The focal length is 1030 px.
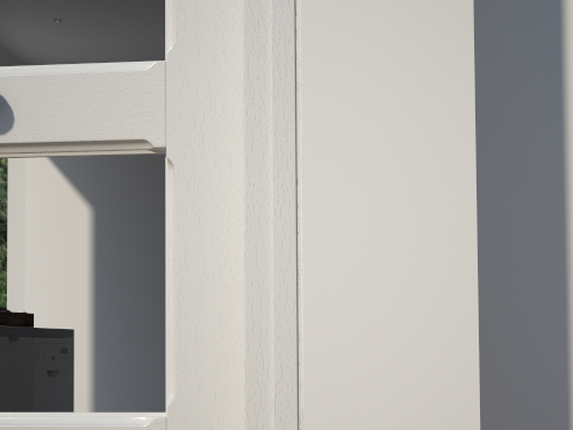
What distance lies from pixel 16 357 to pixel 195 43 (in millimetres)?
3693

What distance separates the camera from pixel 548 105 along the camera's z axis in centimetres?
139

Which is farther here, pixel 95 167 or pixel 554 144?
pixel 95 167

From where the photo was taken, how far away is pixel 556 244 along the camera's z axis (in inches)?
53.9

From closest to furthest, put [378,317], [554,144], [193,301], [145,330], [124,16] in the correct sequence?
[378,317], [193,301], [554,144], [124,16], [145,330]

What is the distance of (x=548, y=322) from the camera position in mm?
1356

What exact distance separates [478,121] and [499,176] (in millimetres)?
79

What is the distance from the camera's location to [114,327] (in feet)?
21.5

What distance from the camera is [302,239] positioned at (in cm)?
120

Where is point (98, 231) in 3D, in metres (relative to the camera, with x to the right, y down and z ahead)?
(-1.21, 0.11, 6.64)

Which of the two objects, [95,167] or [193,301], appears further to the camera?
[95,167]

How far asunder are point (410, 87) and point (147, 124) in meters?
0.33

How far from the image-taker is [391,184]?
119 cm

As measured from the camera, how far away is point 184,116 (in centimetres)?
129

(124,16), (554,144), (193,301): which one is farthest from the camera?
(124,16)

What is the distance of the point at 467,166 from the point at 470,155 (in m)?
0.01

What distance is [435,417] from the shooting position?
3.78 feet

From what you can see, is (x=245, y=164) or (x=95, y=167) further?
(x=95, y=167)

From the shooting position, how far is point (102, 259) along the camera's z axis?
6609 mm

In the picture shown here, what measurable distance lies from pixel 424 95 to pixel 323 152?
0.13 meters

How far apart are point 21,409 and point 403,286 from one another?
3.90 meters

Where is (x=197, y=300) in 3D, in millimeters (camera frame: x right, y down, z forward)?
(-110, 105, 1258)

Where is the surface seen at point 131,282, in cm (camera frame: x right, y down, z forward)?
(-99, 44, 657)
